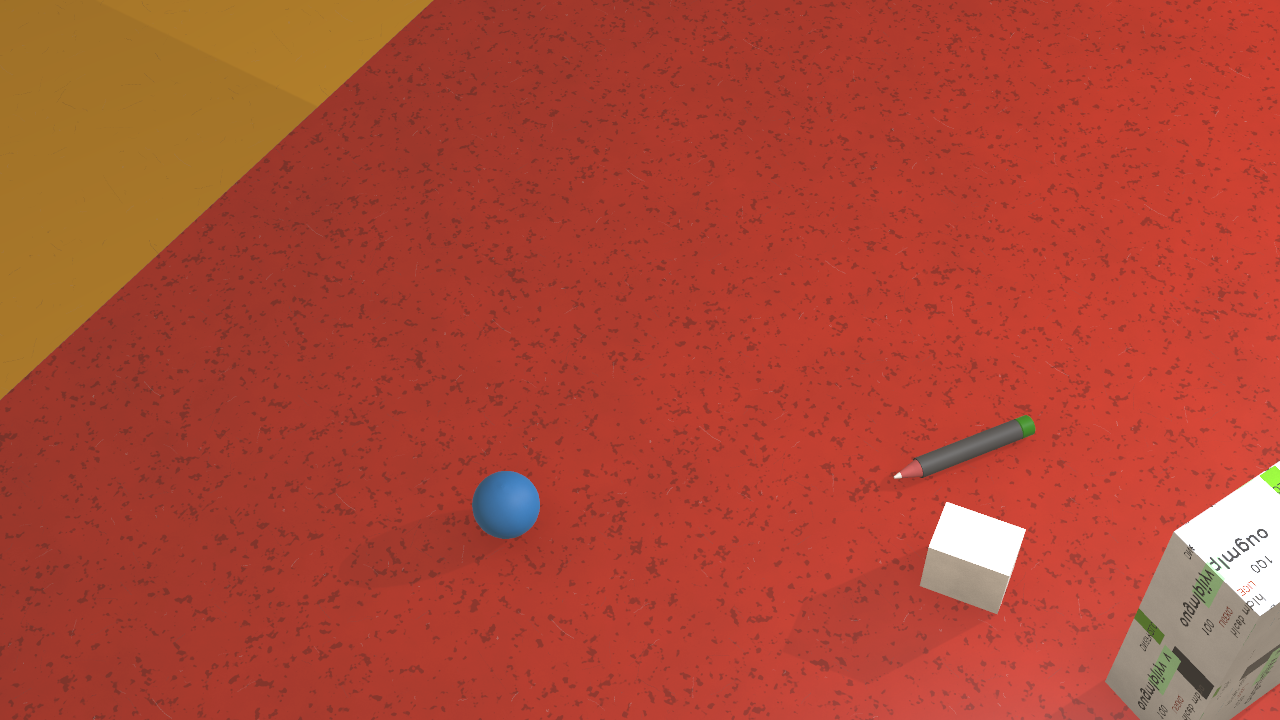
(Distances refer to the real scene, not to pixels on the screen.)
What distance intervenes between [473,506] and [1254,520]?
45.8 centimetres

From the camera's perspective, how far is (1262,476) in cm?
83.8

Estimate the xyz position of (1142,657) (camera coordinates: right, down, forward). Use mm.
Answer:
(283, 167, 905)

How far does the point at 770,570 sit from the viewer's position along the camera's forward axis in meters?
1.01

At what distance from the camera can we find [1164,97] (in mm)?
1254

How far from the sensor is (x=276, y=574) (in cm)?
101.5

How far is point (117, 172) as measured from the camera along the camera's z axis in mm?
2186

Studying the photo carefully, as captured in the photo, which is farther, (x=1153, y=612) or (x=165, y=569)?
(x=165, y=569)

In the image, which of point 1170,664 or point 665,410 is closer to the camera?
point 1170,664

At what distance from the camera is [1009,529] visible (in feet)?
3.17

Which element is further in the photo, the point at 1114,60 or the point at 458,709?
the point at 1114,60

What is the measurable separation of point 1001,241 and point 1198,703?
40.2 centimetres

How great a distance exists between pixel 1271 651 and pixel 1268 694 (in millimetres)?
94

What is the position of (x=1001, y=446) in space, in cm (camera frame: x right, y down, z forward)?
(23.6, 5.7, 105.3)

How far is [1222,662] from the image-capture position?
838 mm

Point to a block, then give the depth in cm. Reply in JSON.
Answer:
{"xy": [971, 557], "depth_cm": 95.7}

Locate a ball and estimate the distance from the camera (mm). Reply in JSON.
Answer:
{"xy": [506, 504], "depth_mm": 996}

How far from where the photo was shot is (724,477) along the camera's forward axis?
41.38 inches

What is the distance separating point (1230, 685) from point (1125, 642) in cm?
6.4
